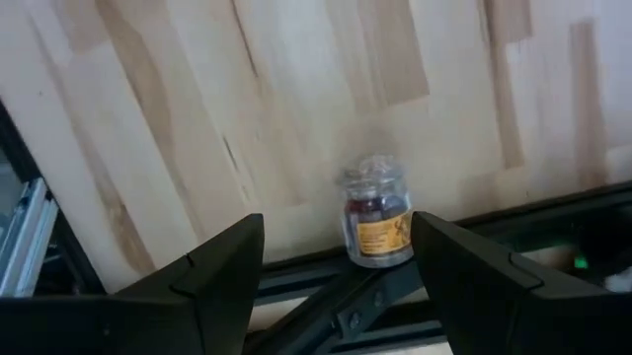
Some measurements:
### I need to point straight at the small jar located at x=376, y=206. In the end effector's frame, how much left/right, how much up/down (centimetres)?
2.3 cm to the right / 2.1 cm down.

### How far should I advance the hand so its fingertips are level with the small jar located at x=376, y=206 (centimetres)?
5.9 cm.

